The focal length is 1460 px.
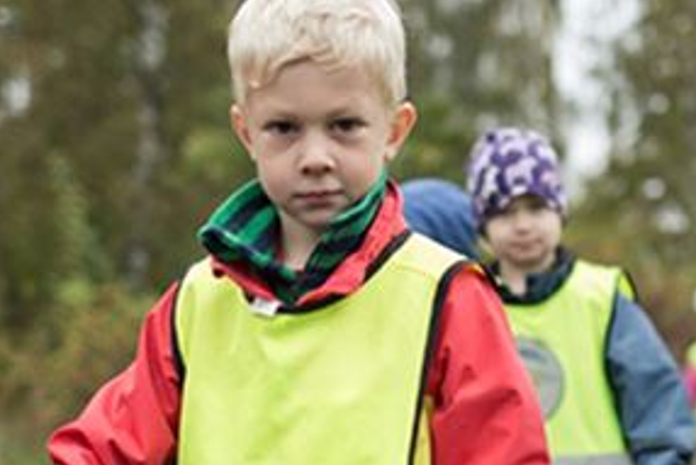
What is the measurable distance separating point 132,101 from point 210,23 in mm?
1742

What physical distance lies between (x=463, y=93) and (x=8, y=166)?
12258 millimetres

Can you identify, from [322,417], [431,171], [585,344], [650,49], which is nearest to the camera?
[322,417]

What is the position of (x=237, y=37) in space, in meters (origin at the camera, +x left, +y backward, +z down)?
(0.18, -2.49, -0.33)

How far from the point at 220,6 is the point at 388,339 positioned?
16.3 m

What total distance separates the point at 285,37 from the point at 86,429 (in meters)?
0.76

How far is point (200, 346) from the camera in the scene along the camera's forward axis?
2553mm

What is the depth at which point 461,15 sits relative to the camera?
3029 centimetres

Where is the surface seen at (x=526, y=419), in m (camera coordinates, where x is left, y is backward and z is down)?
(-0.30, -2.43, 0.32)

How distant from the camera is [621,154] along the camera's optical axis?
3031 centimetres

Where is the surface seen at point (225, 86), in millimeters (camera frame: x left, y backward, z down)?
(1535, -18567, -1823)

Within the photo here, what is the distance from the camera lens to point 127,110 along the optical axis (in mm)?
19336

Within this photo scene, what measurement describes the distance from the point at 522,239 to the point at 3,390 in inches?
478

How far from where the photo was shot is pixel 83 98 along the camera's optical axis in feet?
64.1

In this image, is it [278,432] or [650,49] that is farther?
[650,49]

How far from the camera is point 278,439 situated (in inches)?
94.6

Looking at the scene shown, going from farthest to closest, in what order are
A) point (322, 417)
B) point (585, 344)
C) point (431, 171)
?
point (431, 171)
point (585, 344)
point (322, 417)

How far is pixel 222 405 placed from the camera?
2475mm

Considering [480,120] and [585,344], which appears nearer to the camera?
[585,344]

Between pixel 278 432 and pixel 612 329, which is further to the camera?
pixel 612 329

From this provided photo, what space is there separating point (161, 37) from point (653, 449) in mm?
15552

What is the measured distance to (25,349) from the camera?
16.5 meters

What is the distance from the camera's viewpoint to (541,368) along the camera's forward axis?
12.8ft
